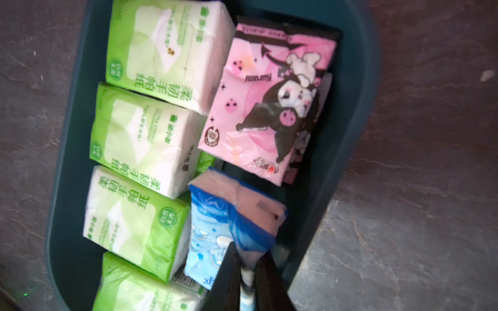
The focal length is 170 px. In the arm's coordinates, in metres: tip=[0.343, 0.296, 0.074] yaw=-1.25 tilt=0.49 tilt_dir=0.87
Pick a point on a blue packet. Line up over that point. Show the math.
Blue packet: pixel (213, 233)
Spot straight below the gripper: (246, 251)
Offset right in the picture ~ -0.018 m
Offset up in the picture ~ 0.009 m
Picture right, in the arm's axes = (cos(yaw), sin(yaw)) = (cos(-1.25), sin(-1.25)) = (0.315, -0.949)
Picture up, in the arm's axes = (-sin(yaw), cos(yaw)) = (0.949, 0.315)
Move = offset right * picture right + offset up * picture up = -0.018 * (0.315, -0.949) + 0.009 * (0.949, 0.315) = (0.003, 0.020) m
Goal = tip + move = (0.343, 0.296) + (0.003, 0.020) = (0.346, 0.316) m
Length of the move = sqrt(0.003**2 + 0.020**2) = 0.02022 m
Lined up already (within 0.02 m)? 0.02022 >= 0.02, so no
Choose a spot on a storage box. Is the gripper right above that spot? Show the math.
Storage box: pixel (358, 108)
Spot straight below the gripper: (246, 251)
Offset right in the picture ~ 0.049 m
Offset up in the picture ~ 0.069 m
Picture right, in the arm's axes = (cos(yaw), sin(yaw)) = (cos(-1.25), sin(-1.25)) = (0.315, -0.949)
Picture up, in the arm's axes = (-sin(yaw), cos(yaw)) = (0.949, 0.315)
Move = offset right * picture right + offset up * picture up = 0.049 * (0.315, -0.949) + 0.069 * (0.949, 0.315) = (0.081, -0.025) m
Goal = tip + move = (0.343, 0.296) + (0.081, -0.025) = (0.424, 0.271) m
Length of the move = sqrt(0.081**2 + (-0.025)**2) = 0.085 m
Lined up (within 0.02 m)? 0.085 >= 0.02, so no
